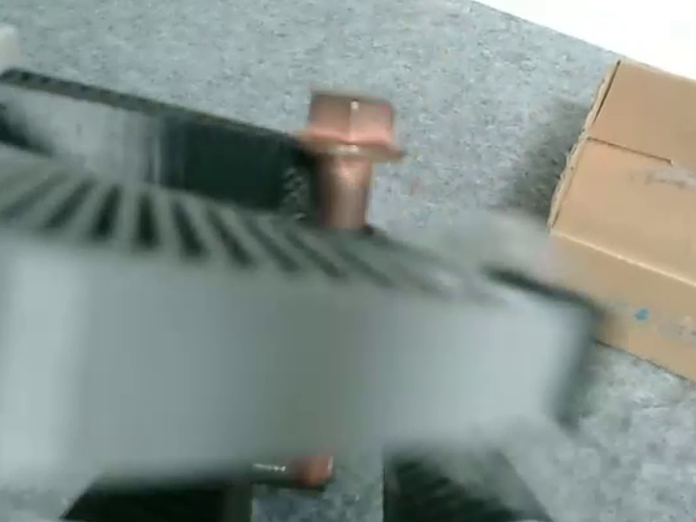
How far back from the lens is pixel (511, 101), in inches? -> 16.1 in.
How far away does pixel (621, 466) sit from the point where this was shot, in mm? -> 224 mm.
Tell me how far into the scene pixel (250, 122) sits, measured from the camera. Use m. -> 0.371 m.
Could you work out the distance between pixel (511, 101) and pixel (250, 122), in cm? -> 18.3 cm.
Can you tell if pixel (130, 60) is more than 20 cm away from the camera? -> Yes.
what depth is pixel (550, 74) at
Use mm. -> 440 mm.
